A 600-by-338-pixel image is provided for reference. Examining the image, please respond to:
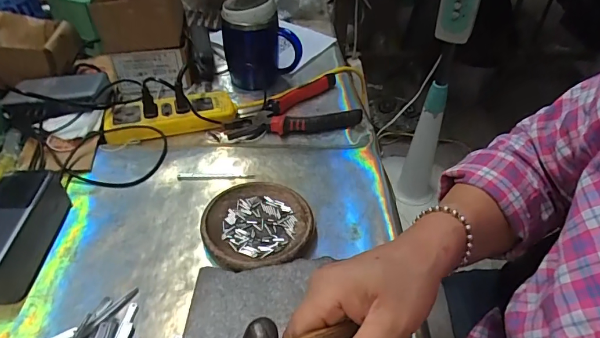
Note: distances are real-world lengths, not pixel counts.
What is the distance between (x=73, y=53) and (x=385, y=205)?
0.568m

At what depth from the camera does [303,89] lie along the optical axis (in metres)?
0.629

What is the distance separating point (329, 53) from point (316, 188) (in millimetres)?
358

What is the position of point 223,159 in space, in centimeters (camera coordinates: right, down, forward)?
(-9.7, -1.1, 51.0)

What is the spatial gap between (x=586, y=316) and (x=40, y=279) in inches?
17.63

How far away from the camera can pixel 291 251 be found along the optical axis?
1.320ft

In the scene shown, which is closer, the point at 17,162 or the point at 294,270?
the point at 294,270

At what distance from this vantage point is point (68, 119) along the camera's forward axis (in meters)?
0.545

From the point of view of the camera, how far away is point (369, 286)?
0.836 feet

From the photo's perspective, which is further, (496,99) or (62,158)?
(496,99)

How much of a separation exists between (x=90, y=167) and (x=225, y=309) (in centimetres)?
28.7

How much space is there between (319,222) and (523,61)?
1508 mm

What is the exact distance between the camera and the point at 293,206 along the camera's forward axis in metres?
0.446

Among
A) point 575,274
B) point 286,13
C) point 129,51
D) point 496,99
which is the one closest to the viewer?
point 575,274

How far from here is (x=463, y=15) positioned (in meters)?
0.763

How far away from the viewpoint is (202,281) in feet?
1.090

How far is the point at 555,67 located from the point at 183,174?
1.613m

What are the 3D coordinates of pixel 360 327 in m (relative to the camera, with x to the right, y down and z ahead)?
(0.038, 0.100, 0.254)

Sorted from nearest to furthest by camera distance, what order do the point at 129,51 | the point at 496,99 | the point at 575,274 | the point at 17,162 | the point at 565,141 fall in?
the point at 575,274 → the point at 565,141 → the point at 17,162 → the point at 129,51 → the point at 496,99

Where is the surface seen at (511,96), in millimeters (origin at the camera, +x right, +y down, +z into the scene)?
(810, -279, 1545)

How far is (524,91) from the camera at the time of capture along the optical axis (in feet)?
5.114

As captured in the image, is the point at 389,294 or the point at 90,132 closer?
the point at 389,294

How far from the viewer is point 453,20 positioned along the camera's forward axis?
30.11 inches
